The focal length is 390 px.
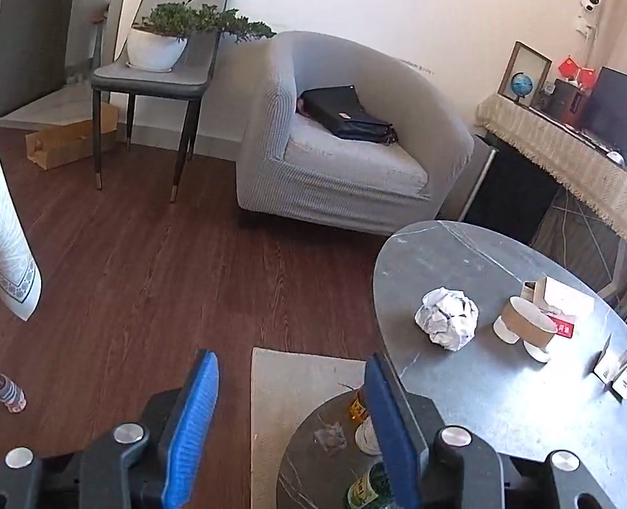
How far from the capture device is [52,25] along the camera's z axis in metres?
1.730

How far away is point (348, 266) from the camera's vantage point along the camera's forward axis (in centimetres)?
131.1

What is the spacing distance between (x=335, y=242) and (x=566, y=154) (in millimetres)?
940

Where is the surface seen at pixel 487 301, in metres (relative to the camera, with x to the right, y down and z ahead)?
(0.189, 0.050, 0.390)

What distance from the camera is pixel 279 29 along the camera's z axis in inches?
56.32

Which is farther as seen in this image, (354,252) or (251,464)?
(354,252)

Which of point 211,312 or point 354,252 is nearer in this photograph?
point 211,312

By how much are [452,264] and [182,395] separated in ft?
1.288

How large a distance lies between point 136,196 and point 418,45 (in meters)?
1.340

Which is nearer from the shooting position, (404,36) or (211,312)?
(211,312)

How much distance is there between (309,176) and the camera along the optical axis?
3.741 feet

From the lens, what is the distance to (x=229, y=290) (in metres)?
1.047

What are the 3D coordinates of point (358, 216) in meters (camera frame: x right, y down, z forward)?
(0.147, -0.124, 1.256)

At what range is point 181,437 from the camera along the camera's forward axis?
0.258ft

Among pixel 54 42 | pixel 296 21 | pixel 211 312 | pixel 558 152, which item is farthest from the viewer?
pixel 54 42

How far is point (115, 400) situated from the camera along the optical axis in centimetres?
67.7

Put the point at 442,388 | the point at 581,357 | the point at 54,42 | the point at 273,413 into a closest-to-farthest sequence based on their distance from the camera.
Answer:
the point at 442,388 < the point at 581,357 < the point at 273,413 < the point at 54,42

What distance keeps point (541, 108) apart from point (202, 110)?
5.401 feet

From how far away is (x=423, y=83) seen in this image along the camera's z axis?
136.3 cm

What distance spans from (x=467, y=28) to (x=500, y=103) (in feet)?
1.256

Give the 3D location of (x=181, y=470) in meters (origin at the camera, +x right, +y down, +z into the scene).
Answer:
(-0.029, 0.049, 0.074)

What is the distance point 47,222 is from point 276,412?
92.4cm

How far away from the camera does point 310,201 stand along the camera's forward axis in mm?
1204
